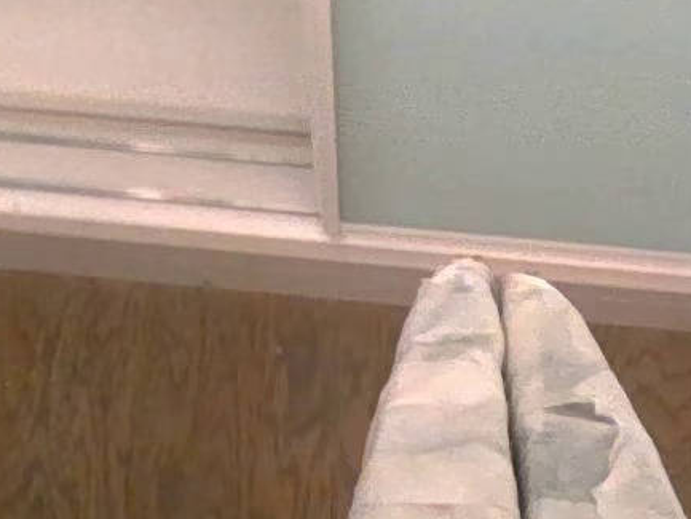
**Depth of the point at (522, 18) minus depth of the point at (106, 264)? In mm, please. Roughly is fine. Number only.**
-253

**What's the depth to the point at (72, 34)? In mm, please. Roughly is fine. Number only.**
819

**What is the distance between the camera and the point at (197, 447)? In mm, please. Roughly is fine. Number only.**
733

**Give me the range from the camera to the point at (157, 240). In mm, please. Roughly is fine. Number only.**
762

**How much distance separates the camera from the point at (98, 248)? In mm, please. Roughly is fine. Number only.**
777

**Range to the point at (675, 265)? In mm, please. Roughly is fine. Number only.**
714

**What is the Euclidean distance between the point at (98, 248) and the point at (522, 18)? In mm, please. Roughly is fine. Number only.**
383

